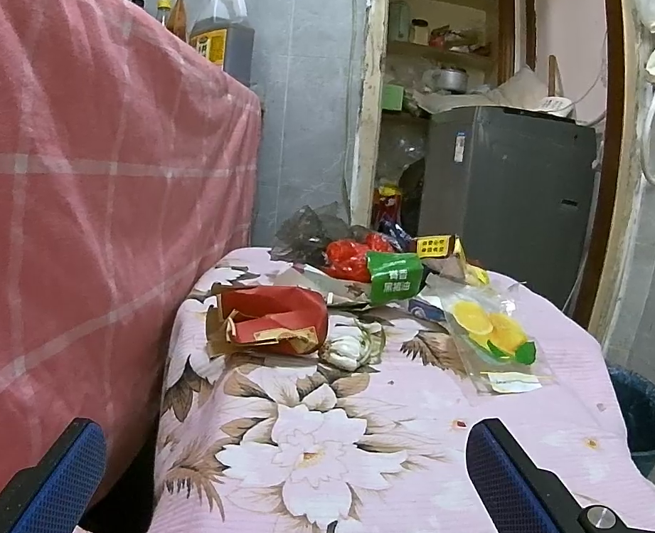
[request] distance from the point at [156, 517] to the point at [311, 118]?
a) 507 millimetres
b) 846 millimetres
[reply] b) 846 millimetres
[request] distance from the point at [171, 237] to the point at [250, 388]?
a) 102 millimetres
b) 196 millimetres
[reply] b) 196 millimetres
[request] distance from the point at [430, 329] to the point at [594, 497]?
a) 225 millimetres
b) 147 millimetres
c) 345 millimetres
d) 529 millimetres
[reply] a) 225 millimetres
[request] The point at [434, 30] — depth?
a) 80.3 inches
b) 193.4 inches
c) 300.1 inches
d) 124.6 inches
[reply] a) 80.3 inches
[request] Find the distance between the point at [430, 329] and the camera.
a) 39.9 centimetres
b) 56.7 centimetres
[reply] a) 39.9 centimetres
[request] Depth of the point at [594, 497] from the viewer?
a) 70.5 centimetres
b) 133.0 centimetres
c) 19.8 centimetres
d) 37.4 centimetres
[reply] c) 19.8 centimetres
